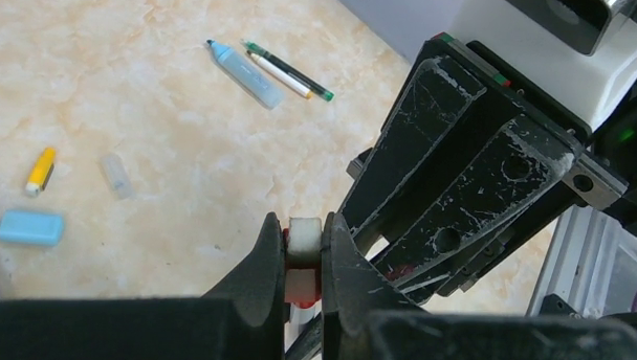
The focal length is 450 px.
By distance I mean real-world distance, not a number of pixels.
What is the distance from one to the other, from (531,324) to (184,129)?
0.43 meters

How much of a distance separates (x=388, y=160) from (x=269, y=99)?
345mm

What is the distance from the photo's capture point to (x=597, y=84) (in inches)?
5.24

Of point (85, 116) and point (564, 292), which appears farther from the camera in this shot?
point (564, 292)

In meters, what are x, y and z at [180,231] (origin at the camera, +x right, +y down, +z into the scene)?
(-0.120, 0.045, 0.394)

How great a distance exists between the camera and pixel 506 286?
0.52 m

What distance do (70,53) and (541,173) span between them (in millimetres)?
434

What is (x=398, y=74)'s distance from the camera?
601 millimetres

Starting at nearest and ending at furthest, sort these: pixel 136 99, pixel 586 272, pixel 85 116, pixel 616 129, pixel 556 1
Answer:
pixel 556 1 → pixel 616 129 → pixel 85 116 → pixel 136 99 → pixel 586 272

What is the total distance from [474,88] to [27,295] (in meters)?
0.34

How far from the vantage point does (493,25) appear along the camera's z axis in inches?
5.69

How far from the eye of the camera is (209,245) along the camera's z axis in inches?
15.75

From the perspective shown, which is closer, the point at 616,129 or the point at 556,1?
the point at 556,1

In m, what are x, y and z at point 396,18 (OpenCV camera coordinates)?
(0.113, -0.235, 0.651)

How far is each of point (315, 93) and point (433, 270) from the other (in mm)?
378

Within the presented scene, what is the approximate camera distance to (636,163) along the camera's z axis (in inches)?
7.89

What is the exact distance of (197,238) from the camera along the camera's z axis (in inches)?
15.68

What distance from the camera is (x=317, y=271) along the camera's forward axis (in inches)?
4.94

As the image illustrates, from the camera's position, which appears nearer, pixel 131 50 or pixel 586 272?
pixel 131 50

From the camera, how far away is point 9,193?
0.35 m

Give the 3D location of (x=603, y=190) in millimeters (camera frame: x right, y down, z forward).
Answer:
(87, 3, 139)

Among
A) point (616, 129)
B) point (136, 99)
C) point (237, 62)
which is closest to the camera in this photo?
point (616, 129)

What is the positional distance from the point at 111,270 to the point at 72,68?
19.7 centimetres
